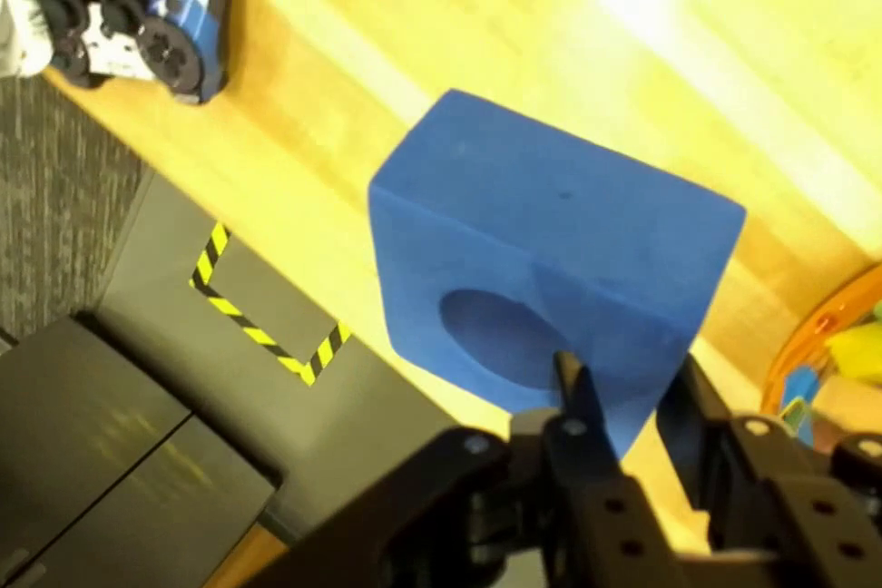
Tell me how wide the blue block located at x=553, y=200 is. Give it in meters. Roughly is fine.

0.08 meters or so.

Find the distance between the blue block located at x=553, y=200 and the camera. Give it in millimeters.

151 millimeters.

